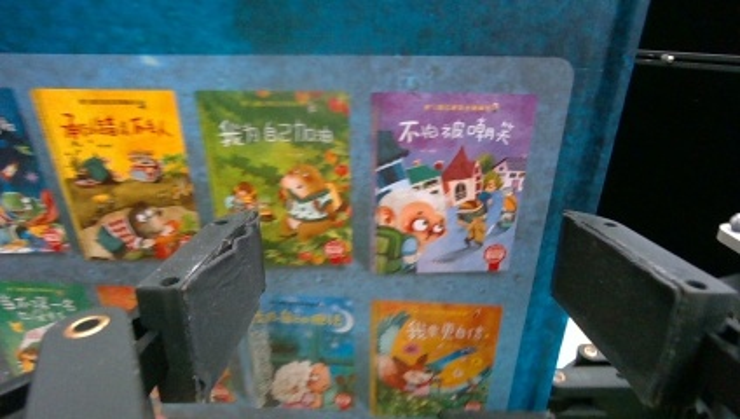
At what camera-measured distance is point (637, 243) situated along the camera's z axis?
0.253 ft

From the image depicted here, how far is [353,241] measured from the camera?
0.135 m

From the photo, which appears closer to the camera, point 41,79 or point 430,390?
point 41,79

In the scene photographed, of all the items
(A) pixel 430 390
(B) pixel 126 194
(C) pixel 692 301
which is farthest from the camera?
(A) pixel 430 390

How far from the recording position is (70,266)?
0.142 meters

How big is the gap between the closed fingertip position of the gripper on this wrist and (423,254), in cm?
2.5

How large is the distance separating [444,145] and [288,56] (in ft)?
0.183

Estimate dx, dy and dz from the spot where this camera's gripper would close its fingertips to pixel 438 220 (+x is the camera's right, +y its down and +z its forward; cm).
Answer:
(1.4, -0.4, 1.8)

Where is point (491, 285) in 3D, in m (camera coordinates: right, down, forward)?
(0.044, 0.027, 0.138)

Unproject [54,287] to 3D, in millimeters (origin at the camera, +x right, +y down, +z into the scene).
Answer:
(-122, 30, 145)

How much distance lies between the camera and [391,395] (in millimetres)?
156

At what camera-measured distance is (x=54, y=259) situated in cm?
14.3

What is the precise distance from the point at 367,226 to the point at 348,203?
11 millimetres

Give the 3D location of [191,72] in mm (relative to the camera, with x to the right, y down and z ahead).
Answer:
(-57, -43, 118)

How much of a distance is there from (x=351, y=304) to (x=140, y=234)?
3.06 inches

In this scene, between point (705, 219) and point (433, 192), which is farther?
point (705, 219)

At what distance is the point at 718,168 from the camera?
1.039 m

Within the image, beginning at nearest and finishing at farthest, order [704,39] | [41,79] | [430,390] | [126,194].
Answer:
[41,79] < [126,194] < [430,390] < [704,39]

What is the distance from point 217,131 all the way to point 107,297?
0.252 feet

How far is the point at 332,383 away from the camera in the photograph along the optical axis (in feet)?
0.510

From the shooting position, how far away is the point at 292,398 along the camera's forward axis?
15.9 cm

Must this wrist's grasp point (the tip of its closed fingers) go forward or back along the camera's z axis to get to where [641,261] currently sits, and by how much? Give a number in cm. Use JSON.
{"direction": "back", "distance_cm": 4.2}

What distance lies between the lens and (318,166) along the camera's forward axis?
0.127 metres

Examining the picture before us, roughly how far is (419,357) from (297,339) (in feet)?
0.160

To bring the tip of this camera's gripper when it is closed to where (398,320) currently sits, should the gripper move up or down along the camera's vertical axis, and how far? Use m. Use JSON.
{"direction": "down", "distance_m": 0.034}

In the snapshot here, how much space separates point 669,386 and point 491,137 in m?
0.079
